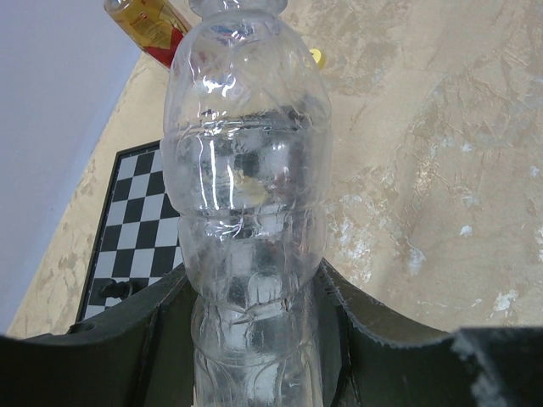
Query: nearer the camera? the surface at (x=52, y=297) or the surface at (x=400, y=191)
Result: The surface at (x=400, y=191)
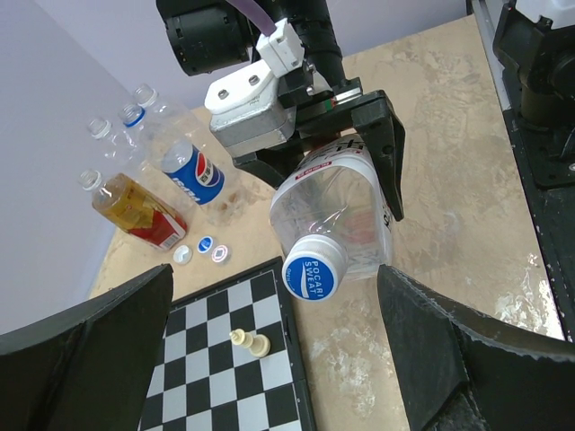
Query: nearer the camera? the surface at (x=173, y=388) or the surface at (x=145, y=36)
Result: The surface at (x=173, y=388)
